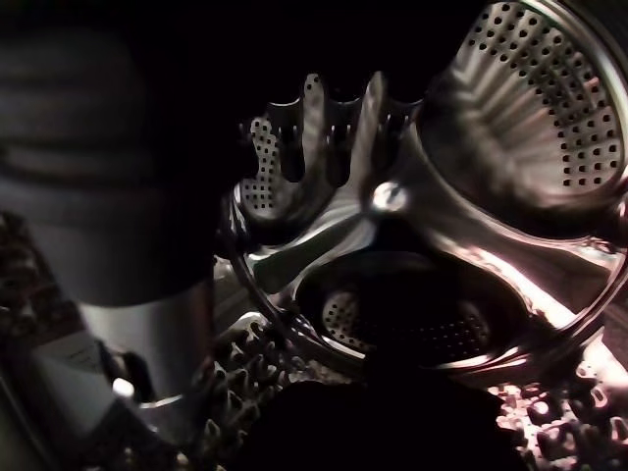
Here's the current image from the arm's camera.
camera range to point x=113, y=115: 4.5 centimeters.
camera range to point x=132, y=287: 6.2 centimeters.
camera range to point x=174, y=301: 6.8 centimeters.
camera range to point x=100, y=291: 6.2 centimeters.
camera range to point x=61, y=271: 6.0 centimeters.
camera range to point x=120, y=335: 6.8 centimeters.
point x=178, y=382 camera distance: 7.9 centimeters.
